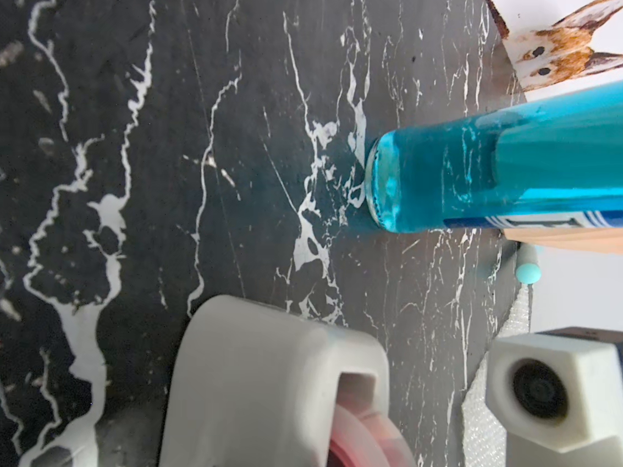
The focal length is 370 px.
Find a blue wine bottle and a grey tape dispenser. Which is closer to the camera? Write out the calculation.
Blue wine bottle: at (576, 154), depth ~ 13.7 cm
Grey tape dispenser: at (263, 383), depth ~ 9.0 cm
Compare the depths: 9.0 < 13.7
Closer: grey tape dispenser
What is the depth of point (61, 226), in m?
0.09
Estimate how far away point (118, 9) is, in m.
0.10
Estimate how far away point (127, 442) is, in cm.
10.8
